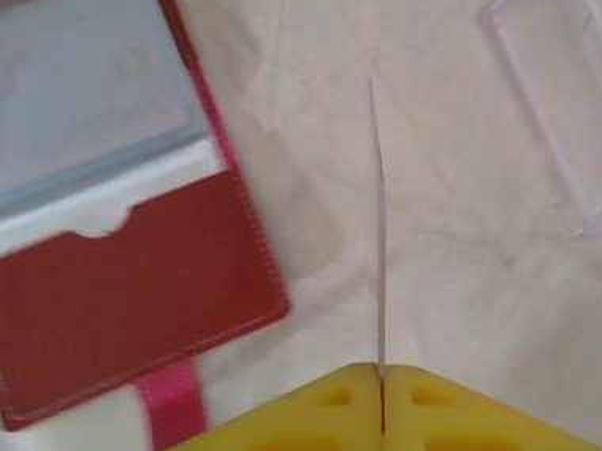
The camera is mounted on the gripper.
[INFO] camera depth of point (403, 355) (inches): 10
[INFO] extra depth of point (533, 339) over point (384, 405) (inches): 7
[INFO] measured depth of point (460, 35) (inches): 10
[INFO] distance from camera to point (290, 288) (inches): 9
